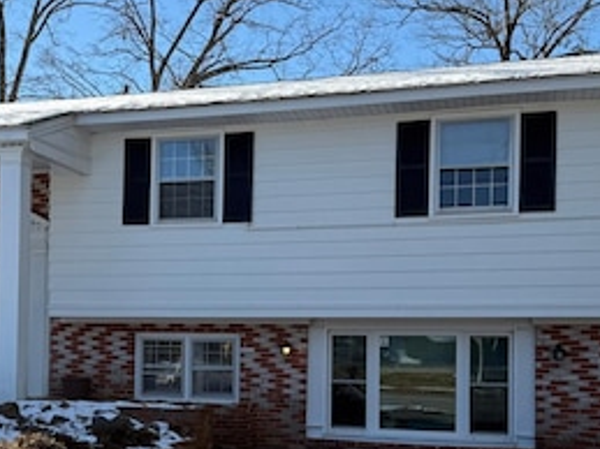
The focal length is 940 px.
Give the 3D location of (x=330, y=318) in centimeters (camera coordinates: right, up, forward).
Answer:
(37, -122, 1229)

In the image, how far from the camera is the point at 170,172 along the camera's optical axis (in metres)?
12.9

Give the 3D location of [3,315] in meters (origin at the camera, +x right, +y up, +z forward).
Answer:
(-3.63, -1.10, 11.13)

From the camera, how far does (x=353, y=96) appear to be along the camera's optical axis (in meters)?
11.9

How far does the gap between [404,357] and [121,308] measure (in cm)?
381

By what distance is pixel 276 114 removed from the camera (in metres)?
12.3

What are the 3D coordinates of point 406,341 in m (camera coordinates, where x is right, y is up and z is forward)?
(1.36, -1.54, 12.54)

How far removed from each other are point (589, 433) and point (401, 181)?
3799mm

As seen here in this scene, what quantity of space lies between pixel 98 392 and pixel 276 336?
104 inches

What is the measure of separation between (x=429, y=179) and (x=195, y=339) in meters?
3.71

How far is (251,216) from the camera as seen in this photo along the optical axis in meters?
12.5

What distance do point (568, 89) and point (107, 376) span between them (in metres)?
6.84

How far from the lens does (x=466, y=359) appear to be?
12.4 metres

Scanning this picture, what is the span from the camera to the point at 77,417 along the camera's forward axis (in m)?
9.86

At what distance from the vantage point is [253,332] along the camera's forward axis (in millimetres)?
12677

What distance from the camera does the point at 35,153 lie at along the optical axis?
37.9 feet

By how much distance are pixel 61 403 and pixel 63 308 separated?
2.42 metres

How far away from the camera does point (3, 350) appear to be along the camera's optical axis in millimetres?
11018
